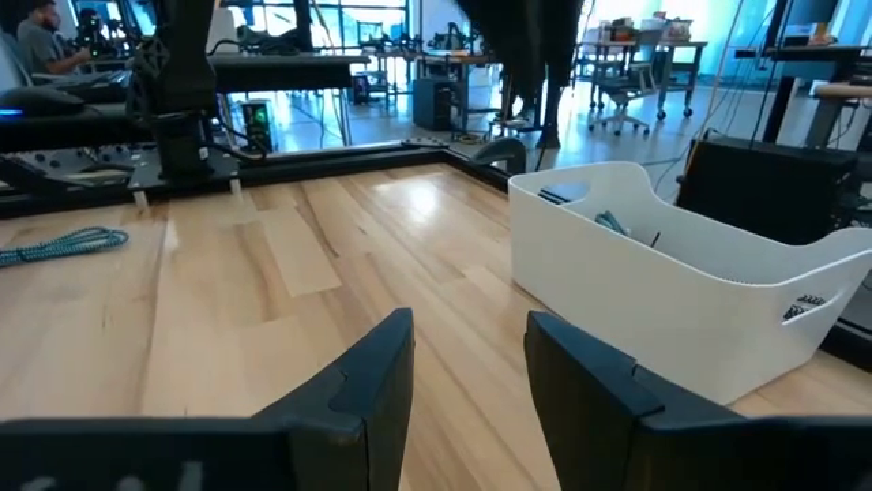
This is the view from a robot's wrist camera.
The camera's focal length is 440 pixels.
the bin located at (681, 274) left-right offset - 11.4 centimeters to the right
